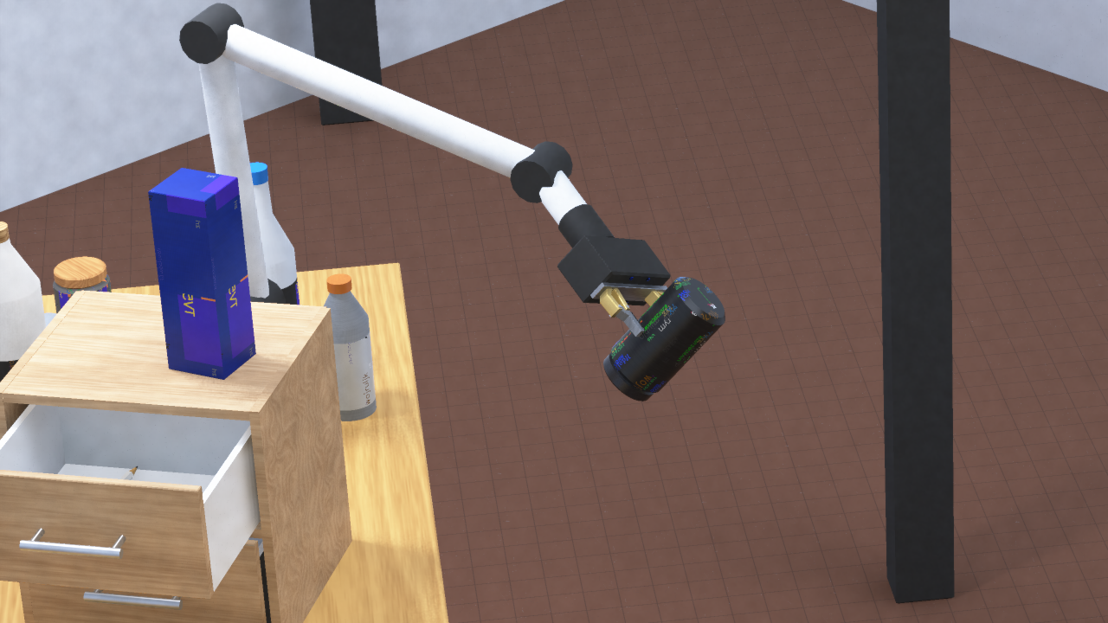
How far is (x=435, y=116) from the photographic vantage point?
4179 mm

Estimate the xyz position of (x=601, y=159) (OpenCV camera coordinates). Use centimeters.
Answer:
(9.4, -30.4, 725.5)

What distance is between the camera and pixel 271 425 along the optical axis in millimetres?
3886

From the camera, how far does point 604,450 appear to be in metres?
6.174

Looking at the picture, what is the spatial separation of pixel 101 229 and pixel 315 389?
3.137m

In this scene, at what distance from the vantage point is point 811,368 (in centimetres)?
640.1

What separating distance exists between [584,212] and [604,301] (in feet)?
0.438

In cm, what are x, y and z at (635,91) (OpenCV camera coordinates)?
(17.0, -45.9, 755.6)

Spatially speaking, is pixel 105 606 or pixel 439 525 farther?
pixel 439 525

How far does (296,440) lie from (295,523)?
0.093 m

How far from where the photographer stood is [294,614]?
4.005 m

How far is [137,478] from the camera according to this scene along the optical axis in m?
4.025

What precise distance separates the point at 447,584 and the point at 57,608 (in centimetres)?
183.3

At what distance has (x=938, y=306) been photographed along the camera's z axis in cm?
544.7

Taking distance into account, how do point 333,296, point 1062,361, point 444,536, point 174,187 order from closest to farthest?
point 174,187
point 333,296
point 444,536
point 1062,361

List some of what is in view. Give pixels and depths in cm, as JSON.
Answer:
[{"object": "box", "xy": [202, 272], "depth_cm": 386.4}, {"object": "jar", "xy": [665, 338], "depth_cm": 405.7}]

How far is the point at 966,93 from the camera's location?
293.35 inches

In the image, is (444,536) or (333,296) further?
(444,536)
